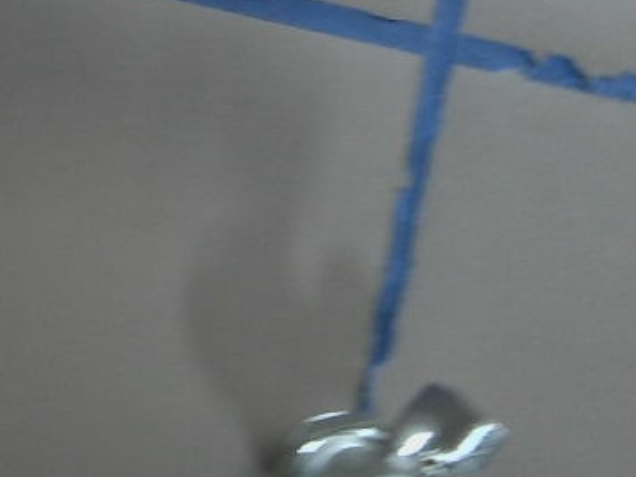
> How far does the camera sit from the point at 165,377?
~26.1 centimeters
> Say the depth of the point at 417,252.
~26.9 centimeters
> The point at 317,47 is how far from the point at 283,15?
~1.5 centimeters
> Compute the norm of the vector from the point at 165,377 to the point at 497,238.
~11.5 centimeters
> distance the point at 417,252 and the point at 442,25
~7.3 centimeters
